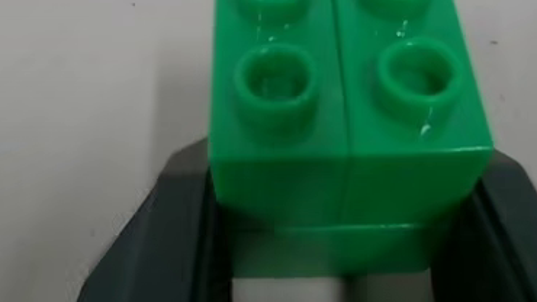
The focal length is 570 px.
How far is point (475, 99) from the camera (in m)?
0.070
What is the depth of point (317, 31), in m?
0.077
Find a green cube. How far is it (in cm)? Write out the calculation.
Pixel: (353, 105)
Edge pixels: (209, 116), (483, 107)
Size in pixels = sqrt((483 - 209)^2 + (116 - 107)^2) = 274 px
Actual size: about 3.3 cm
Depth = focal length * actual size / size in pixels = 570 * 3.3 / 274 = 6.9 cm
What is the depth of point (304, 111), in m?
0.066
